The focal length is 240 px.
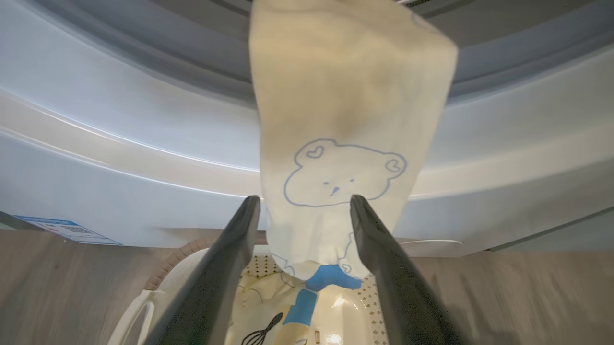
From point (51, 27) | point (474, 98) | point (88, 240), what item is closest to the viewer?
point (51, 27)

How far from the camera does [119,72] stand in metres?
0.109

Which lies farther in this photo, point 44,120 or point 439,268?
point 439,268

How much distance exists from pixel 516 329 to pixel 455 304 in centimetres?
12.6

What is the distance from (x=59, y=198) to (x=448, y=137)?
1.051ft

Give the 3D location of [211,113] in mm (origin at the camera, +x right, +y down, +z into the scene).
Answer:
(-53, -31, 132)

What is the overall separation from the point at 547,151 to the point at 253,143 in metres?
0.187

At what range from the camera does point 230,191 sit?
18.0 cm

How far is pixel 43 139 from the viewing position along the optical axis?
0.429ft

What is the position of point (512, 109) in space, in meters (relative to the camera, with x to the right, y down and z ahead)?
(0.114, -0.033, 0.122)

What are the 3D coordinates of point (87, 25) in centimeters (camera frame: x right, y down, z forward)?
(-8.8, -5.9, 8.9)

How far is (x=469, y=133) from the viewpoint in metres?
0.139

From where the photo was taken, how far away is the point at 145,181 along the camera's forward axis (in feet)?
0.542

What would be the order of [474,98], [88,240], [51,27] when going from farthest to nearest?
[88,240] > [474,98] > [51,27]

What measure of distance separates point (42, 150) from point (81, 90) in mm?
54

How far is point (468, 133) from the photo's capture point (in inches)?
5.49

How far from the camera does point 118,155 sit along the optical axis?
0.150 metres

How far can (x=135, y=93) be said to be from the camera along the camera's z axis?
120 millimetres

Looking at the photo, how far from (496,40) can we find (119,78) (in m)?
0.172

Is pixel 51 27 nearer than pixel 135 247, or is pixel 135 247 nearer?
pixel 51 27

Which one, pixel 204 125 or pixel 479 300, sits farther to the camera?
pixel 479 300

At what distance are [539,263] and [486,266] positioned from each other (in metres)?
0.146

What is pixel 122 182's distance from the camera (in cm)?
16.8
